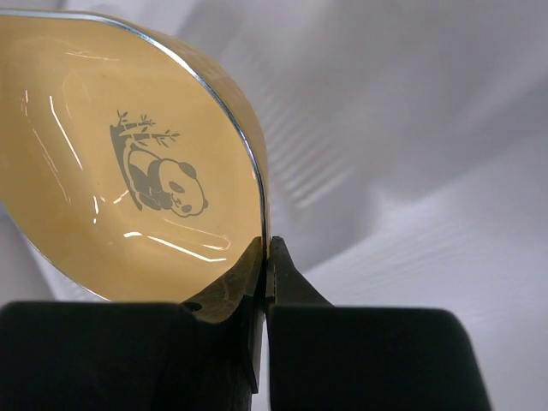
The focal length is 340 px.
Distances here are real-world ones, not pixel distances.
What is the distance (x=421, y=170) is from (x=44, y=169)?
0.818ft

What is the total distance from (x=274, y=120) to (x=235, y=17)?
10.3 cm

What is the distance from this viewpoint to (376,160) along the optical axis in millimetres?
267

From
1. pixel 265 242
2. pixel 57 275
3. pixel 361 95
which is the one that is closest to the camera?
pixel 265 242

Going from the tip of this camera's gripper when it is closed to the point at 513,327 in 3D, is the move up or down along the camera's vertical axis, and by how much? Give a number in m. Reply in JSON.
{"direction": "down", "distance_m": 0.071}

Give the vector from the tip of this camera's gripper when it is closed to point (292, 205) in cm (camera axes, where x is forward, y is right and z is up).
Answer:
(17.1, 1.6, 1.6)

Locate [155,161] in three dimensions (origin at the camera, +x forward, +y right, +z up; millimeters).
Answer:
(184, -69, 23)

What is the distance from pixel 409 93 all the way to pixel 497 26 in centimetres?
6.2

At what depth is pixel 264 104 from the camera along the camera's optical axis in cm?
31.5

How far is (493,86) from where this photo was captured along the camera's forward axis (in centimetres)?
21.4

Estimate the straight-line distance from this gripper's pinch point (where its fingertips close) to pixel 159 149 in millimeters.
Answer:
82

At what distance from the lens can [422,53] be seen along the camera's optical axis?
23.2cm

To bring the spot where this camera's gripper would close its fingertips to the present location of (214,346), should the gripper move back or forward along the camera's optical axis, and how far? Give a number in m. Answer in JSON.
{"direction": "back", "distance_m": 0.101}

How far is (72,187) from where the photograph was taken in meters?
0.203

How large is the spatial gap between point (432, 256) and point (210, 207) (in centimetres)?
17.7

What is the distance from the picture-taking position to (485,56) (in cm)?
21.3

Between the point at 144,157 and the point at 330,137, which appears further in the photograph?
the point at 330,137

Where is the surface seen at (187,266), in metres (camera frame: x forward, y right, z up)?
(0.205, -0.058, -0.039)

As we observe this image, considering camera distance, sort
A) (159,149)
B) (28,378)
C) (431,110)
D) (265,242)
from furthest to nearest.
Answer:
(431,110) > (159,149) > (265,242) > (28,378)

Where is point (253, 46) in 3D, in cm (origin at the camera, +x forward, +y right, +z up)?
(30.7, -2.5, 14.3)

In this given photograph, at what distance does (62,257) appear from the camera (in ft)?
0.648

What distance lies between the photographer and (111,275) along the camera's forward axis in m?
0.203

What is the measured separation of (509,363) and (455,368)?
285 millimetres

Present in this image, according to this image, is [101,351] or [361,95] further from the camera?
[361,95]

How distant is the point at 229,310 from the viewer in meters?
0.071

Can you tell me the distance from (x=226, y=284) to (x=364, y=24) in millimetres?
235

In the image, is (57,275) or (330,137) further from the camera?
(57,275)
